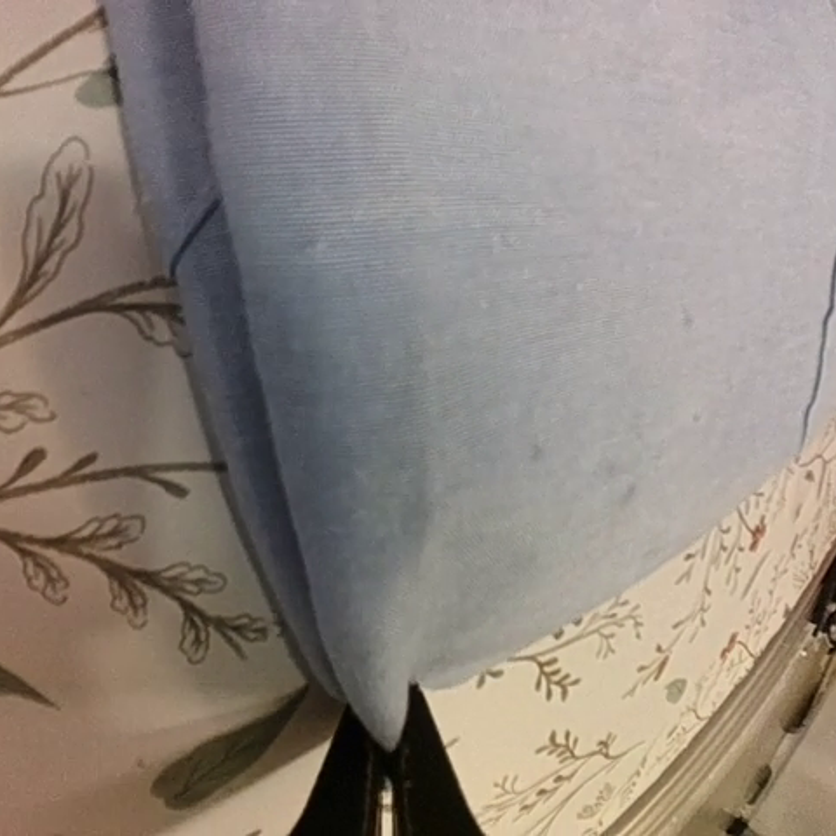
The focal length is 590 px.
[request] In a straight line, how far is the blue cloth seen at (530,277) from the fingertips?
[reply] 2.9 inches
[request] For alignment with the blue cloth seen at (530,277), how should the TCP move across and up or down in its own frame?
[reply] right by 0.8 inches; up by 2.7 inches
